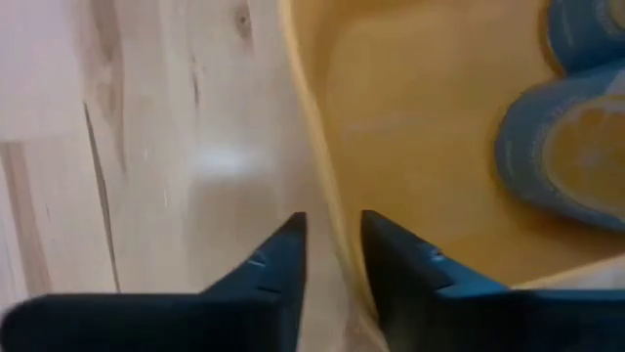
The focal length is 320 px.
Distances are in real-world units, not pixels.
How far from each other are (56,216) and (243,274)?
148 mm

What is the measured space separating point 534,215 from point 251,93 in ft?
0.50

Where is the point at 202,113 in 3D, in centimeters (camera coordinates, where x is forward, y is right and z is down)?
(15.8, -5.3, -3.0)

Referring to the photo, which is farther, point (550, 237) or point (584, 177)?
point (550, 237)

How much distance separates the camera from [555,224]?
0.15 metres

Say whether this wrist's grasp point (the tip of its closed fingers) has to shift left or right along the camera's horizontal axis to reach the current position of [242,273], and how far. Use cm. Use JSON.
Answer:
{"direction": "left", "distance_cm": 2.4}

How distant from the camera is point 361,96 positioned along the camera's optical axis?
15.4 centimetres

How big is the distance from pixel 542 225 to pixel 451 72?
0.09 meters

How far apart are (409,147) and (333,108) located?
42mm

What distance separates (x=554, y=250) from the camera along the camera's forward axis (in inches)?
5.22

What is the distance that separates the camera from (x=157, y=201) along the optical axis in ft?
0.52

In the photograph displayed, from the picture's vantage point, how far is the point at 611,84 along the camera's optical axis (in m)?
0.10

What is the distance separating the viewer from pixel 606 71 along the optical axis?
112 millimetres

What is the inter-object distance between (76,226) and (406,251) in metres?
0.16

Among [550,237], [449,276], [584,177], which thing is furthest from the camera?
[550,237]

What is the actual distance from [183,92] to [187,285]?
98 mm

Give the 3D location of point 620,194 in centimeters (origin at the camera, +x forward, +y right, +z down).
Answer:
(10.4, 10.3, 0.7)

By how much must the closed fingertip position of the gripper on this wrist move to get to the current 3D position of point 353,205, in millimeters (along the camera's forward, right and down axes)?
(46, 10, -3)

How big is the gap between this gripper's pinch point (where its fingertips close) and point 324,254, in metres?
0.06

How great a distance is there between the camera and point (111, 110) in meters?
0.16

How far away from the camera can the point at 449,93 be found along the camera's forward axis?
155mm

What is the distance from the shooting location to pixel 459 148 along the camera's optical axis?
156 mm

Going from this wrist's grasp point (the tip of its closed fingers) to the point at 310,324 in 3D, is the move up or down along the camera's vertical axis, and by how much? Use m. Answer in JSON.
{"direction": "down", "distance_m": 0.060}

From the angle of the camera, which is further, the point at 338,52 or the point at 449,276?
the point at 338,52

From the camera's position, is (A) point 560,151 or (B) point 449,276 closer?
(B) point 449,276

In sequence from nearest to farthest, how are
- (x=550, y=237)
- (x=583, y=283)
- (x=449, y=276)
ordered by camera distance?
1. (x=449, y=276)
2. (x=550, y=237)
3. (x=583, y=283)

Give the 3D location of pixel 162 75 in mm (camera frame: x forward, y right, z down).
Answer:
(156, -73, -49)
